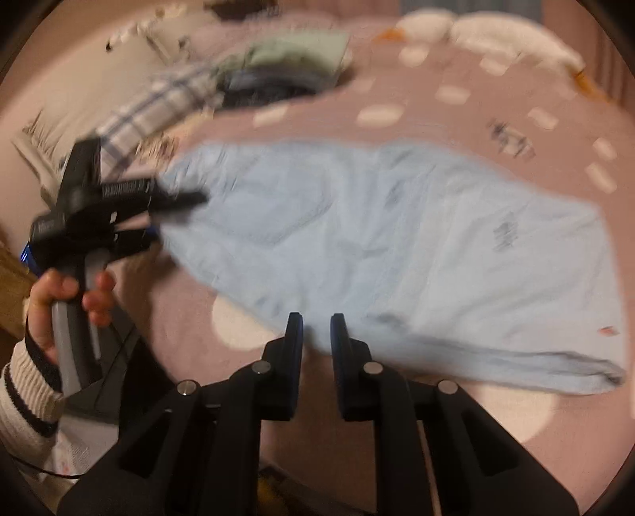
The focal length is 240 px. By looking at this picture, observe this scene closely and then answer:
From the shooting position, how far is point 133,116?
43.7 cm

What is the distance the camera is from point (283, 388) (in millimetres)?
70

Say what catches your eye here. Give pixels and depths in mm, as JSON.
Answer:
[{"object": "brown dotted blanket", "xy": [457, 94], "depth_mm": 345}, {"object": "plaid cloth", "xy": [151, 107], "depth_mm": 461}]

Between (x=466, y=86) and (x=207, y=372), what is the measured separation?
640 mm

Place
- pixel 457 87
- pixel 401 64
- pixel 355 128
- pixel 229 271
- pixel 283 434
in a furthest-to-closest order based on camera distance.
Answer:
pixel 401 64 > pixel 457 87 > pixel 355 128 > pixel 229 271 > pixel 283 434

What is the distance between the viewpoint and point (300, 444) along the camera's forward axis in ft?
0.386

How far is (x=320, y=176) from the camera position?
217mm

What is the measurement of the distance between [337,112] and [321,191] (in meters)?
0.237

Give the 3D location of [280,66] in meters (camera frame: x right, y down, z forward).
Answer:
(-0.074, -0.375, 0.361)

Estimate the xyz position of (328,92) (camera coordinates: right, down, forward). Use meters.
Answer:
(0.020, -0.339, 0.411)

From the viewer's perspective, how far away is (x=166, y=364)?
0.168 meters

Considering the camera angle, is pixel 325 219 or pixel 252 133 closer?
pixel 325 219

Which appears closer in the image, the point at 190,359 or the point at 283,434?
the point at 283,434

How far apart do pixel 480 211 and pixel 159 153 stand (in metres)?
0.623

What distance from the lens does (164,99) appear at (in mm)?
479

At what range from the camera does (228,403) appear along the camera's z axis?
2.26 inches

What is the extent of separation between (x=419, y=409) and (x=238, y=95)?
1.943 ft

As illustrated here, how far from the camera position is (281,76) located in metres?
0.381
